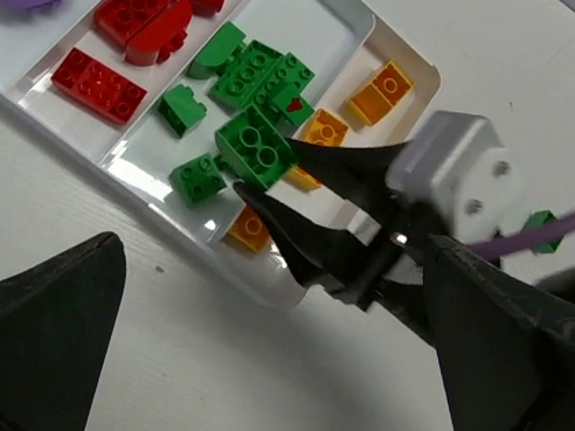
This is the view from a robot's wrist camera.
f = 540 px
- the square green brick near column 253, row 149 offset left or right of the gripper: 1.9 cm left
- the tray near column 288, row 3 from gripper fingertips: 39.6 cm
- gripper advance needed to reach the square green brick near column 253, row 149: 14.9 cm
